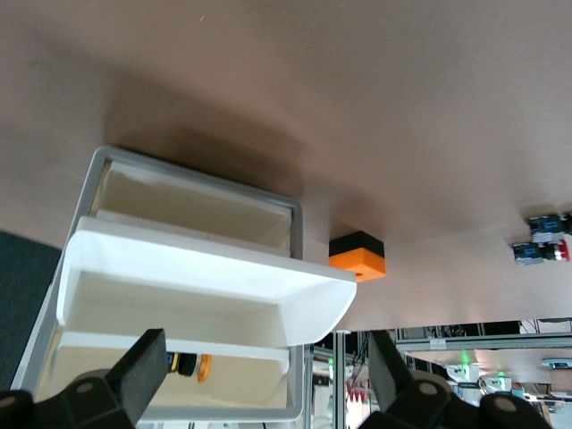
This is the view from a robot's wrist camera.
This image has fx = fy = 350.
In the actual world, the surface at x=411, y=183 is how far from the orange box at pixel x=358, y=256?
17.4 centimeters
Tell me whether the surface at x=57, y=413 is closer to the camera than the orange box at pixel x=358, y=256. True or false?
true
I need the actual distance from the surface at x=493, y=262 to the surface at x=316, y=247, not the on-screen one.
36.0 centimeters
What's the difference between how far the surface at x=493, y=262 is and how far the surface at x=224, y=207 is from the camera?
19.5 centimeters
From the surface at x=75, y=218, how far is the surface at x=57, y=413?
31.8 centimeters
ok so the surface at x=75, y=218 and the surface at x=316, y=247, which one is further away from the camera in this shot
the surface at x=316, y=247
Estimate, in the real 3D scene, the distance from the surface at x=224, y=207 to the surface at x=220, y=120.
15.2 centimeters
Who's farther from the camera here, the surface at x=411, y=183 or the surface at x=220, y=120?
the surface at x=411, y=183
